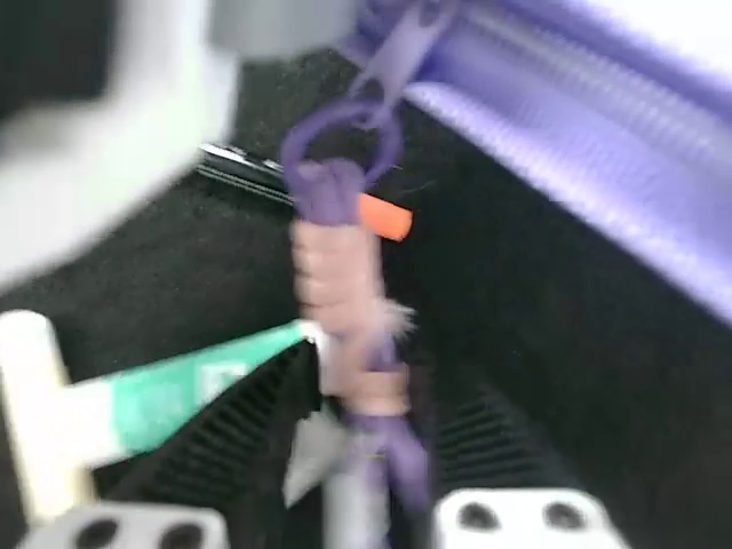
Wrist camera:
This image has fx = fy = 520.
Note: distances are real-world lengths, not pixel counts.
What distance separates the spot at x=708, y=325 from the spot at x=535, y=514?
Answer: around 11.7 centimeters
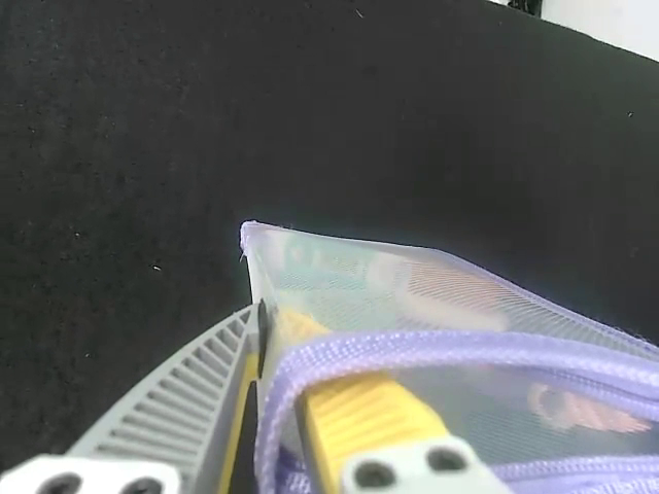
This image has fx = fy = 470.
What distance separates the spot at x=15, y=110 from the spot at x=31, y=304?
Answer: around 11.0 centimeters
